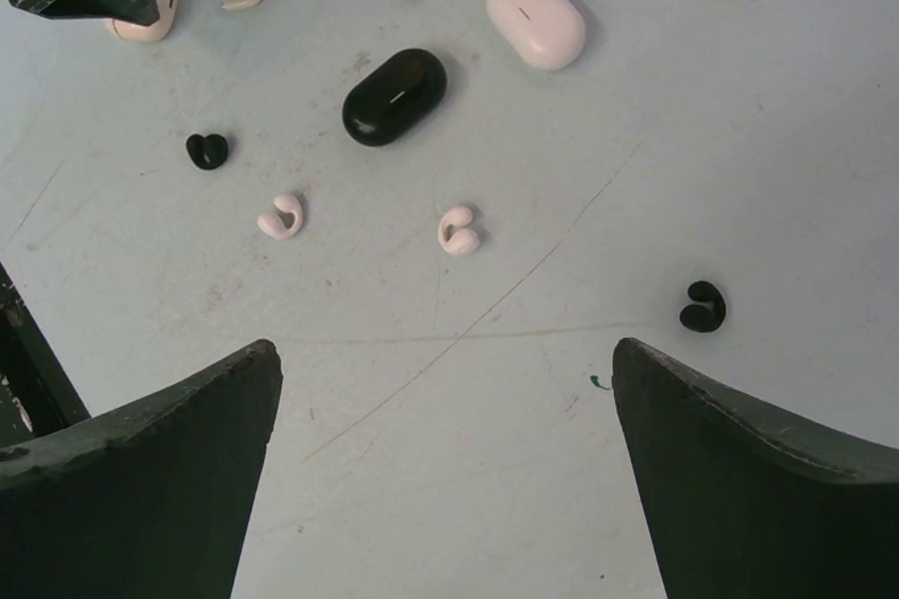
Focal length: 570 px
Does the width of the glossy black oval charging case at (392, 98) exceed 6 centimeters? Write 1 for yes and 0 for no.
0
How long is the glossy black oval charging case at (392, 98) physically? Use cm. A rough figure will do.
~7 centimeters
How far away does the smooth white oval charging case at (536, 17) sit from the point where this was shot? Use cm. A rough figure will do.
~32 centimeters
